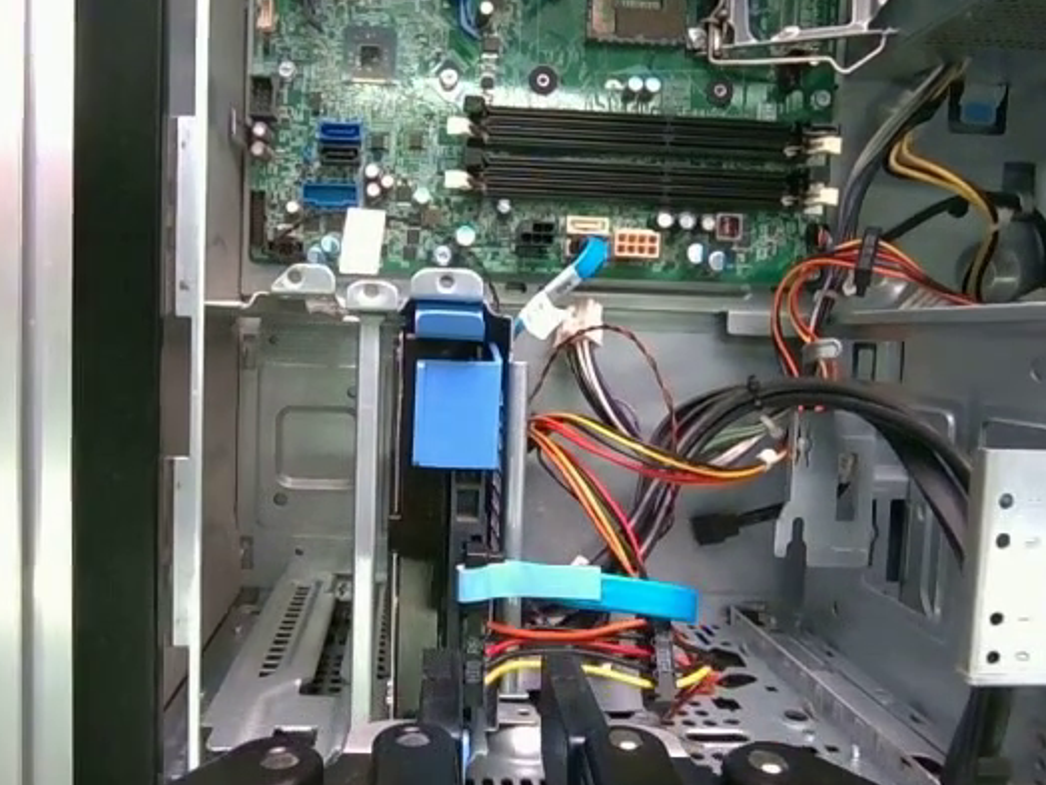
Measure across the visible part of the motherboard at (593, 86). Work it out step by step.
Real span ~ 24.2 cm
Edges: (253, 81), (834, 90)
Span in pixels = sqrt((834 - 253)**2 + (90 - 81)**2) = 581 px
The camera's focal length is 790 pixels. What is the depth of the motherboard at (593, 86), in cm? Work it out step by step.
Depth = focal length * real span / span in pixels = 790 * 24.2 / 581 = 32.9 cm
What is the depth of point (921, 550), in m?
0.338
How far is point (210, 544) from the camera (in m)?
0.285
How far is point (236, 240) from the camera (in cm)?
31.7
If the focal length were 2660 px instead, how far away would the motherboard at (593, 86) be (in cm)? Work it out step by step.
Depth = focal length * real span / span in pixels = 2660 * 24.2 / 581 = 110.8 cm
